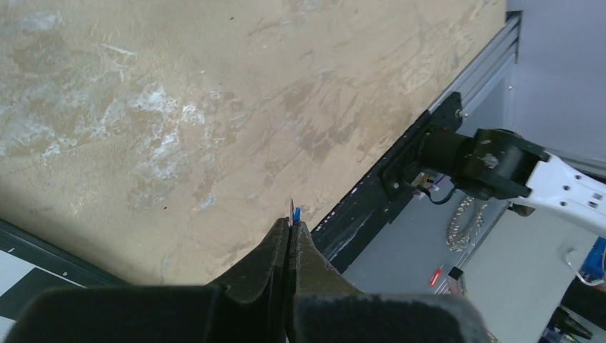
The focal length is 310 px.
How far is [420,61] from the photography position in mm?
415

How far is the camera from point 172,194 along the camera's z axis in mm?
264

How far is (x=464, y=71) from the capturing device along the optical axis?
0.493 meters

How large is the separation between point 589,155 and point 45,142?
85.2 cm

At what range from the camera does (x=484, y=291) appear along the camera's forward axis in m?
2.223

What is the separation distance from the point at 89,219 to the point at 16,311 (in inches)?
2.72

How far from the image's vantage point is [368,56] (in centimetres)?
35.0

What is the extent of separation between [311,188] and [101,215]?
0.212 m

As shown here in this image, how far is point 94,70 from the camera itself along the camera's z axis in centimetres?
20.2

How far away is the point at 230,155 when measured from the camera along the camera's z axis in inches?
11.24

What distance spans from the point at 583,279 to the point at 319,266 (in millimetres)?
2865

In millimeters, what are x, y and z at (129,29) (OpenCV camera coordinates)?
(-116, -94, 206)

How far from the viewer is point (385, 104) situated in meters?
0.399

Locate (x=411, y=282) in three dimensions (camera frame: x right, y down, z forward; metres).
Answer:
(0.232, 0.237, 0.648)

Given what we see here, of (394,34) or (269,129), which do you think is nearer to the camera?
(269,129)

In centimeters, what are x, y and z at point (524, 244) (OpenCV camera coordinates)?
(170.6, 56.2, 231.0)

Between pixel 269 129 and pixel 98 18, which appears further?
pixel 269 129

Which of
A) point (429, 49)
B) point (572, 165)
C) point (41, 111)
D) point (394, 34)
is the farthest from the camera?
point (572, 165)

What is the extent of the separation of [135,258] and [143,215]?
0.137 feet

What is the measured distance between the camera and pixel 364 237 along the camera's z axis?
464 millimetres

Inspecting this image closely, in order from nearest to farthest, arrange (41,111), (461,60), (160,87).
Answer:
(41,111) → (160,87) → (461,60)

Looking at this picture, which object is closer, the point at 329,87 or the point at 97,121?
the point at 97,121

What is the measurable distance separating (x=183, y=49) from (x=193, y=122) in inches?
2.21
